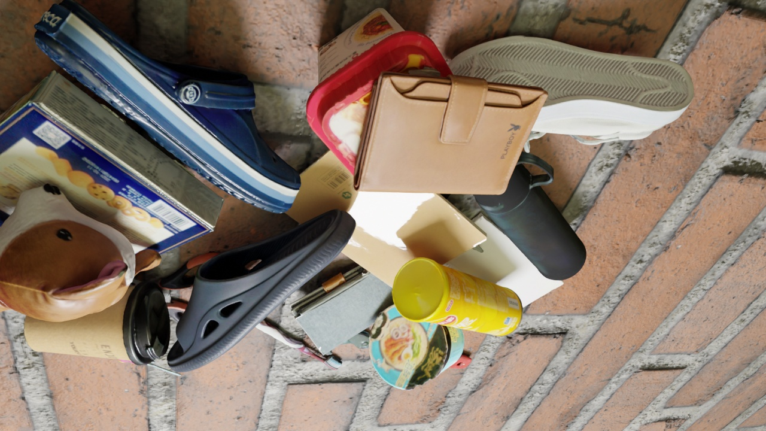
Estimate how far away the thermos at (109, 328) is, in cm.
61.4
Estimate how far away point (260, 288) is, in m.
0.561
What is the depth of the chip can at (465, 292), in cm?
68.3
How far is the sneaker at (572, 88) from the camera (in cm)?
55.3
